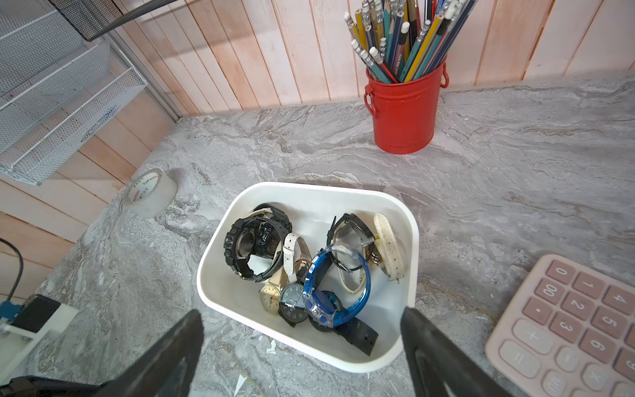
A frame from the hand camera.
### Is it accurate to tell a viewer of this photo that the translucent blue watch sits on the left side of the pink calculator?
yes

### If the pink calculator were mistakenly moved to exactly where the translucent blue watch is, would it shift to the left or right?
left

